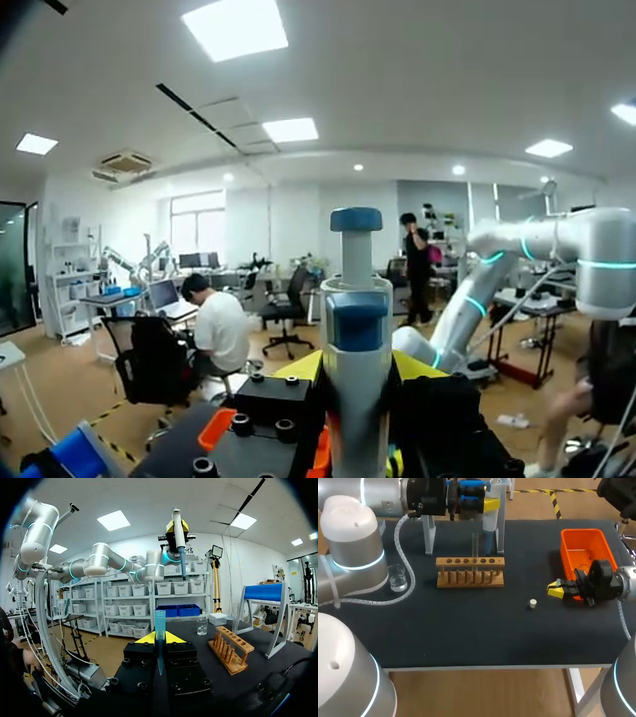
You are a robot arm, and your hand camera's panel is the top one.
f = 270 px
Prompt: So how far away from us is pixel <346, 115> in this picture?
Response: About 107.9 in.

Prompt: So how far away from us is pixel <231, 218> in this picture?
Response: About 211.5 in.

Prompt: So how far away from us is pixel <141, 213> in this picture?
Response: About 197.3 in.

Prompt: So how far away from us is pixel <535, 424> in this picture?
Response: About 38.1 in.

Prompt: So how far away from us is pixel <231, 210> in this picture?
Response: About 211.9 in.

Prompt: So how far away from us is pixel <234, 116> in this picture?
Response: About 101.6 in.

